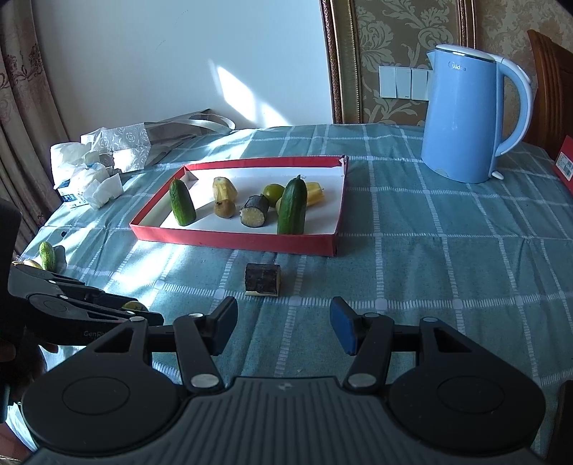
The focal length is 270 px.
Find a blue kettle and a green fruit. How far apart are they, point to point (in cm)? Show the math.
Blue kettle: pixel (462, 146), depth ≈ 35.5 cm
Green fruit: pixel (293, 200), depth ≈ 31.2 cm
Difference in the image plane ≈ 30.7 cm
Depth difference = 35.5 - 31.2 = 4.3 cm
Distance = √(difference in the image plane² + depth difference²) = √(30.7² + 4.3²) = 31.0 cm
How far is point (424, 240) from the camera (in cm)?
30.6
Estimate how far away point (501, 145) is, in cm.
32.4
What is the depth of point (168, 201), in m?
0.46
